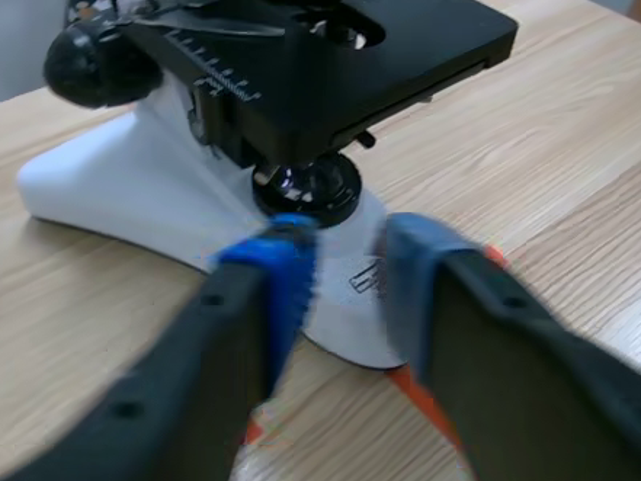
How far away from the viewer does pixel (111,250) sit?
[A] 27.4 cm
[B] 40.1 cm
B
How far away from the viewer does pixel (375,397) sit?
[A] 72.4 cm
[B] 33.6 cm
B
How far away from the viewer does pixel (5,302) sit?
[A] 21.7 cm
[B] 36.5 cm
B
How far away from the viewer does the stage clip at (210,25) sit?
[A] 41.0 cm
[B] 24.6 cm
B
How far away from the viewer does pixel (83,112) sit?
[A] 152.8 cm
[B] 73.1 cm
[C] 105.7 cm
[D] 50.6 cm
D
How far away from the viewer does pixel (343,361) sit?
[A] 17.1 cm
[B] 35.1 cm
B
